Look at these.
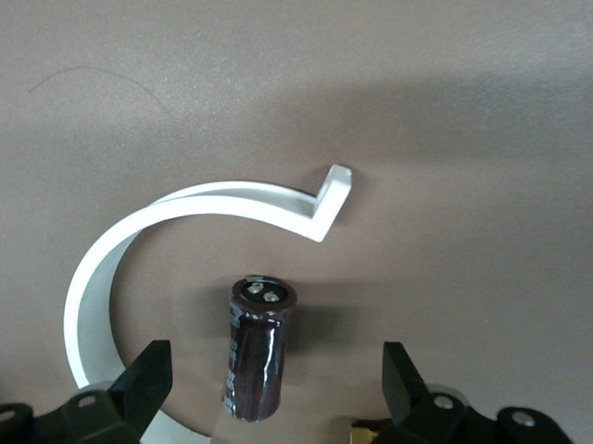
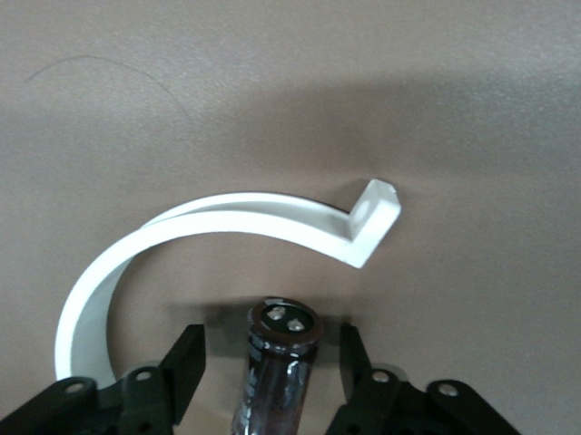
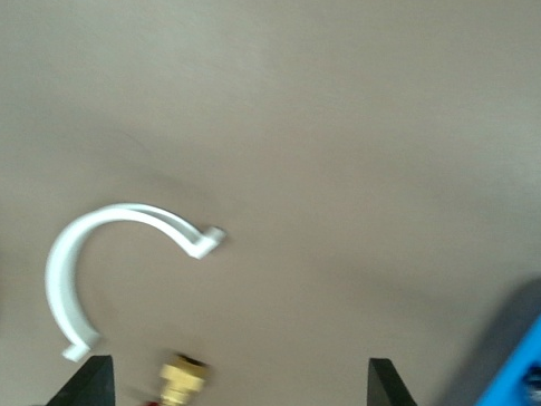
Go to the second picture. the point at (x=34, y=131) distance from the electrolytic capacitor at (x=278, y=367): 0.131m
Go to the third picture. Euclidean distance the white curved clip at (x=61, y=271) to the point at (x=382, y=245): 0.293m
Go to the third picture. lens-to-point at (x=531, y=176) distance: 0.342m
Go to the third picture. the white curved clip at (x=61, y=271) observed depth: 0.399m
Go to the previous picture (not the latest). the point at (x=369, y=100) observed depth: 0.125m
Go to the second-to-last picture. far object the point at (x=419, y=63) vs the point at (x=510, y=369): The point at (x=510, y=369)
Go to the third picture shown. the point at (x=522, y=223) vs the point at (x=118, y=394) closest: The point at (x=522, y=223)
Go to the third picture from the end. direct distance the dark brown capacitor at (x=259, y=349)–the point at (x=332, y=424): 0.080m
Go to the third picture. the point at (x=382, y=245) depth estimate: 0.370m
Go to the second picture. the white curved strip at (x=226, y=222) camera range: 0.117m
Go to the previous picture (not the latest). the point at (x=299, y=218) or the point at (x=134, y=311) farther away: The point at (x=134, y=311)
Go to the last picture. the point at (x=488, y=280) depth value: 0.365m
